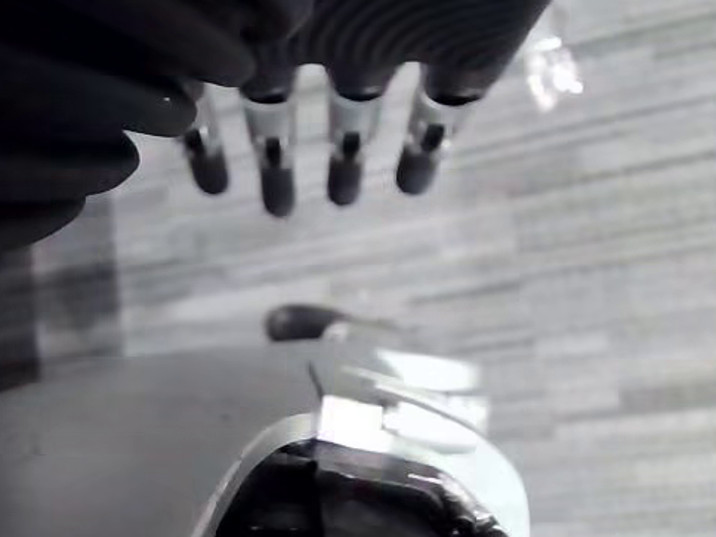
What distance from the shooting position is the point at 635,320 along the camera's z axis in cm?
54.3

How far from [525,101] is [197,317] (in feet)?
1.661

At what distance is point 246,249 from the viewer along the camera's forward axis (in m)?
0.593

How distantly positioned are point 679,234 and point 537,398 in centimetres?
24.8

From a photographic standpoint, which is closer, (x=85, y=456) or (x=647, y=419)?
(x=85, y=456)

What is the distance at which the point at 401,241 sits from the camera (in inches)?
22.68

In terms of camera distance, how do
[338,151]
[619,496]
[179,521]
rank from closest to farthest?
[179,521] → [338,151] → [619,496]

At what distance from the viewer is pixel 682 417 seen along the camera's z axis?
528 mm

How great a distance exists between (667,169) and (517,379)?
0.983ft

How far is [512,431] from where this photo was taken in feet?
1.798

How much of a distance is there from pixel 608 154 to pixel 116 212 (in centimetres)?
65.2

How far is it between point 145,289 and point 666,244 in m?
0.655

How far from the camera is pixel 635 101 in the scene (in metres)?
0.554

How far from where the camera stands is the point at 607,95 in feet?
1.830

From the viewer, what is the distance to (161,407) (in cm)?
14.6

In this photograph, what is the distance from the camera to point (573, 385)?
546 mm

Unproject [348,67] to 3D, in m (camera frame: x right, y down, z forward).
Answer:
(-0.002, -0.034, 0.075)

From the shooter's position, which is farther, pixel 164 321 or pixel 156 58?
pixel 164 321

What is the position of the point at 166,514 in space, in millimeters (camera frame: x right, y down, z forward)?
(-38, 49, 88)

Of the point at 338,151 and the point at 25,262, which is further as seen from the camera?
the point at 25,262

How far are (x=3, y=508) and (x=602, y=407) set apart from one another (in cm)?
58.2

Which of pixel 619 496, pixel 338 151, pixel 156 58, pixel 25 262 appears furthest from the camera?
pixel 25 262

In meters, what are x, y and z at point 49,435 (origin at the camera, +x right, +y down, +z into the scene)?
(-0.087, 0.047, 0.121)
